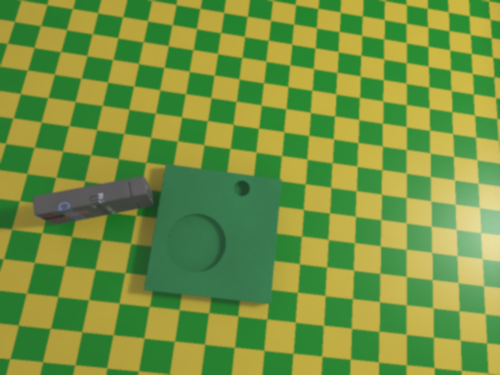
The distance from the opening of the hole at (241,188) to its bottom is 7 mm.
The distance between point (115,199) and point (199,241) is 86 mm.
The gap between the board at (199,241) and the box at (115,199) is 6 mm.
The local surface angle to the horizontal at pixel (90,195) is 0 degrees.
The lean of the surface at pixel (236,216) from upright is 90 degrees.
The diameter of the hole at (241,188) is 16 mm.
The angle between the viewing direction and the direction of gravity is 16 degrees.
